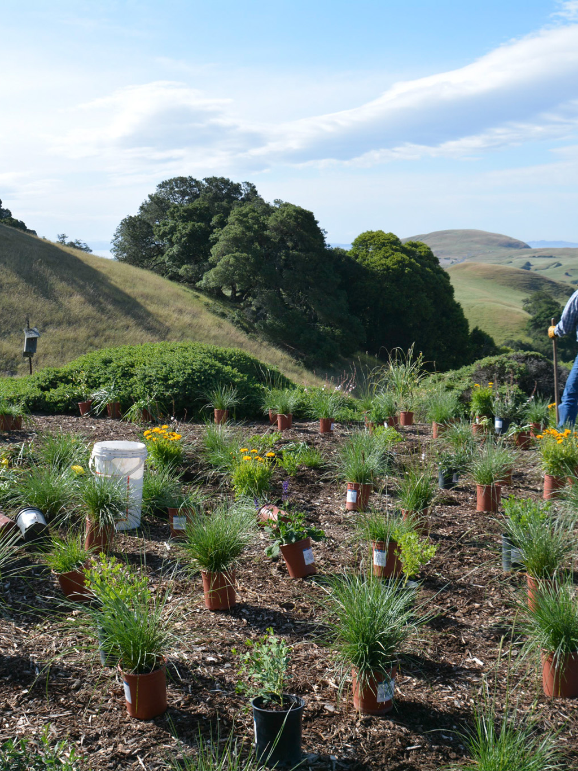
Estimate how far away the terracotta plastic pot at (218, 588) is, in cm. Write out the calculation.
Opposite edges: (218, 571), (218, 610)
Real size ≈ 22.5 cm
Size in the image = 610 - 571 = 39 px
Focal length ≈ 640 px
Distance = focal length · real size / size in the image = 640 · 22.5 / 39 = 369.2 cm
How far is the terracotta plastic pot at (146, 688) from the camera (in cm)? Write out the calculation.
Opposite edges: (120, 669), (165, 710)
Real size ≈ 26.0 cm
Size in the image = √((165 - 120)² + (710 - 669)²) = 61 px
Distance = focal length · real size / size in the image = 640 · 26.0 / 61 = 272.8 cm
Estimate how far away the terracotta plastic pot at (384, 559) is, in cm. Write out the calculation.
Opposite edges: (384, 542), (384, 577)
Real size ≈ 21.9 cm
Size in the image = 577 - 542 = 35 px
Distance = focal length · real size / size in the image = 640 · 21.9 / 35 = 400.5 cm
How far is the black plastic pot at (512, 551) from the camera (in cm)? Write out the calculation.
Opposite edges: (504, 533), (509, 571)
Real size ≈ 23.6 cm
Size in the image = √((509 - 504)² + (571 - 533)²) = 38 px
Distance = focal length · real size / size in the image = 640 · 23.6 / 38 = 397.5 cm
